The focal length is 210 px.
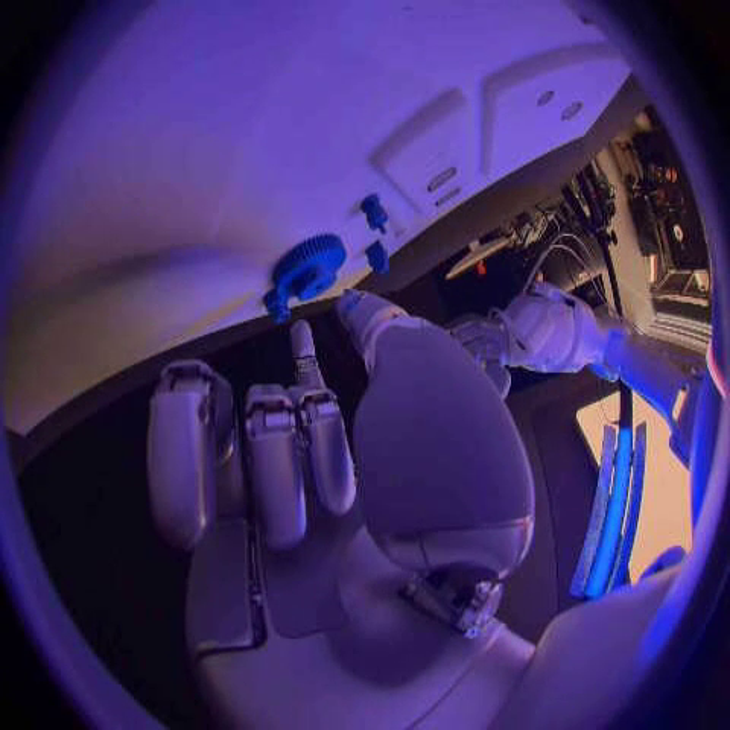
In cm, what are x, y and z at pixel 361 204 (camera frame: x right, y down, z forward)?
(0.2, -8.5, 12.0)

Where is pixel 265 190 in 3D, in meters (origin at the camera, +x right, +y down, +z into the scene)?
(-0.038, -0.058, 0.069)

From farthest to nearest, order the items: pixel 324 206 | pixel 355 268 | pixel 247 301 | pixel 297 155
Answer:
pixel 355 268 → pixel 247 301 → pixel 324 206 → pixel 297 155

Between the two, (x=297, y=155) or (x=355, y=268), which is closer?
(x=297, y=155)

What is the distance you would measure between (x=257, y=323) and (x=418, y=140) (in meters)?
0.220

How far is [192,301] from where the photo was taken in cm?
9.9

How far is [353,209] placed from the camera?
12.1 cm

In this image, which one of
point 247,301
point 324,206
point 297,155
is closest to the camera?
point 297,155

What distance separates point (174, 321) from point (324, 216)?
0.360 ft

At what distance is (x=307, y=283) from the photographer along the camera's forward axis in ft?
0.448

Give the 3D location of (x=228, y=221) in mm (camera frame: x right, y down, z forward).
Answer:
(-56, -50, 71)

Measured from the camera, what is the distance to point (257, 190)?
6.6cm

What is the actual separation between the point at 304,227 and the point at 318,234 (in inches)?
0.74

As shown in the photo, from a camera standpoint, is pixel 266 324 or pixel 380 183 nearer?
pixel 380 183

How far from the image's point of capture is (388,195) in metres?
0.124

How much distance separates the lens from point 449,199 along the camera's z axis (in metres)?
0.163

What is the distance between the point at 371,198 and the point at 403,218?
69 millimetres

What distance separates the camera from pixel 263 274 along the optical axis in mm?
130

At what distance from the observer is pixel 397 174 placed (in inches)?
3.85

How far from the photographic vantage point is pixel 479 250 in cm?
120.4
